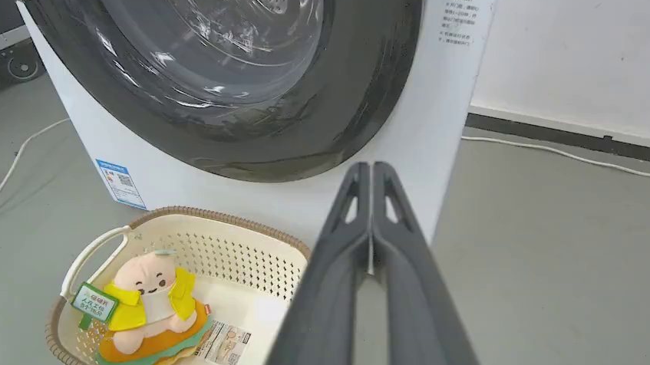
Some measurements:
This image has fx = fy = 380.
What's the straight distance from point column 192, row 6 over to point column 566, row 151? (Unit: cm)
89.0

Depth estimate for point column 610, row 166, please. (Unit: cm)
84.5

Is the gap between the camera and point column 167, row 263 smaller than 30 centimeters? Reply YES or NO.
NO

